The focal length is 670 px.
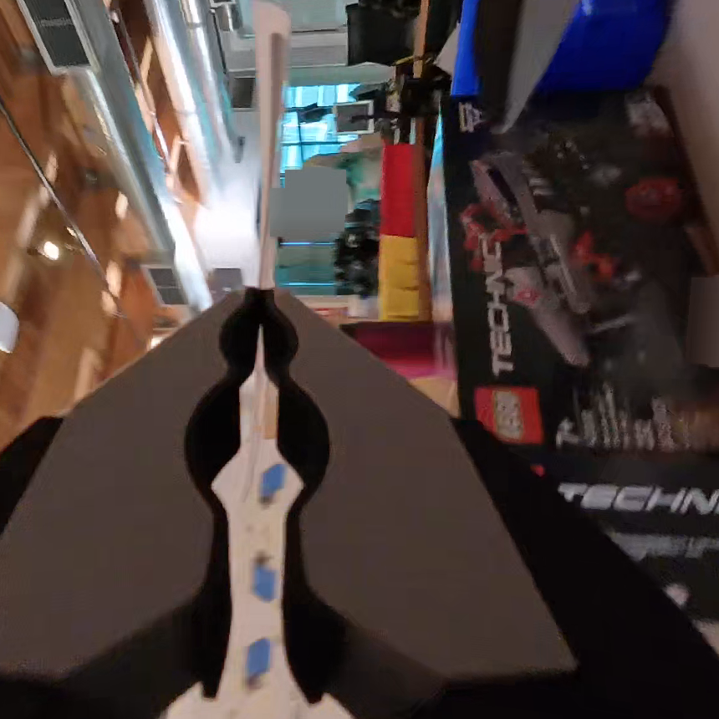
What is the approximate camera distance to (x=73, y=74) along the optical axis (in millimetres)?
4106

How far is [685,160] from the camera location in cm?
43.0

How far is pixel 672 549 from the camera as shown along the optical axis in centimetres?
35.1

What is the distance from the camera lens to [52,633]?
64mm

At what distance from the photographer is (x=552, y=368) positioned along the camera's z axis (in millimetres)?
358

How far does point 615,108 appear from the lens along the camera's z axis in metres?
0.45

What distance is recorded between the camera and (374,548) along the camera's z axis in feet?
0.26

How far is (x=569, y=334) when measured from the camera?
36.8 centimetres

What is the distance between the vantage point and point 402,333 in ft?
2.11
